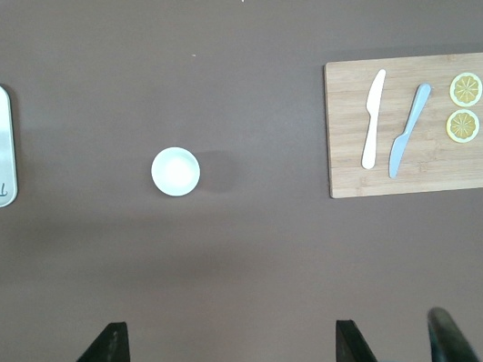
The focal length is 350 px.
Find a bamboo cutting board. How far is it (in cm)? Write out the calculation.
Pixel: (437, 164)
Opposite edges: (416, 57), (425, 191)
Span in pixels = √((425 - 416)² + (191 - 57)²) = 134 px
Physical span ≈ 23.7 cm
Depth = focal length · physical span / span in pixels = 350 · 23.7 / 134 = 61.9 cm
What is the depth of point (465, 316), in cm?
67.5
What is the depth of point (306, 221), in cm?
65.1
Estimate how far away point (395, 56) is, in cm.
62.4
